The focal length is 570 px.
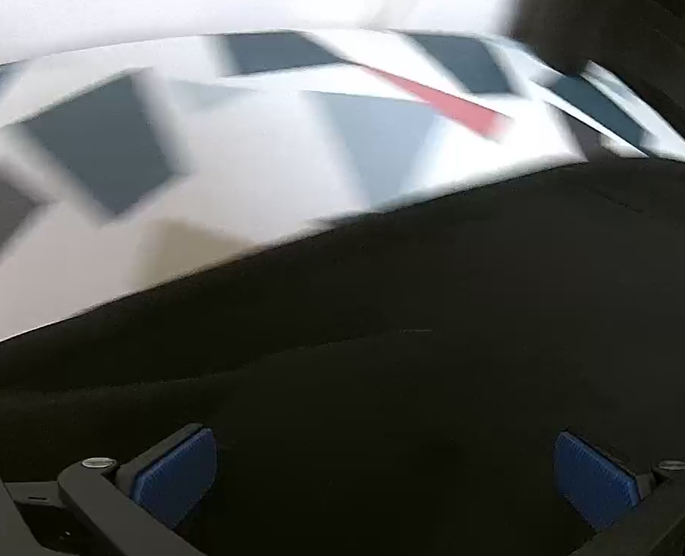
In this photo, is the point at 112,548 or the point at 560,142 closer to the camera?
the point at 112,548

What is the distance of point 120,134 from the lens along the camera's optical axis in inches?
12.52

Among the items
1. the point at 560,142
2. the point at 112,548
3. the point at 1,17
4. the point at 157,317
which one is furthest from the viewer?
the point at 560,142

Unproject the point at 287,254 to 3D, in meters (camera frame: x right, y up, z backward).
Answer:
(-0.025, 0.011, -0.252)

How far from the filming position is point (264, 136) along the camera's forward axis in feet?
1.120

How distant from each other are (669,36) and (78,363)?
593mm

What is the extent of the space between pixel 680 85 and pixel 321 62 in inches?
14.80

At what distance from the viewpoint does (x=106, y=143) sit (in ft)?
1.018

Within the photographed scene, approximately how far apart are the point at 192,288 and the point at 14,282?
93 millimetres

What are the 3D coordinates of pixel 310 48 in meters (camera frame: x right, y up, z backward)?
(-0.028, 0.184, -0.428)

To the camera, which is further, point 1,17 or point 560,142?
point 560,142

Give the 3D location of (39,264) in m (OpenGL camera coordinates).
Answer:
(-0.147, 0.007, -0.245)

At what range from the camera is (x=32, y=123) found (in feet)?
1.016

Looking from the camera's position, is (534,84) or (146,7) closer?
(146,7)

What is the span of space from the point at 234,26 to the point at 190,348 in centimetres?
31.8

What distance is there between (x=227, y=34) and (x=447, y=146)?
20.3cm

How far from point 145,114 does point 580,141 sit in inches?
13.07

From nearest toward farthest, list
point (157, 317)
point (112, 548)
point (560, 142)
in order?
point (112, 548), point (157, 317), point (560, 142)

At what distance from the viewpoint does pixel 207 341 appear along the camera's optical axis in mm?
217

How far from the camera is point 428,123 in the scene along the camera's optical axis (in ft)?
1.273

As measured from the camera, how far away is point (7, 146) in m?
0.293

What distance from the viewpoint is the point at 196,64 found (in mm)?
382

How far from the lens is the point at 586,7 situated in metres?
0.469
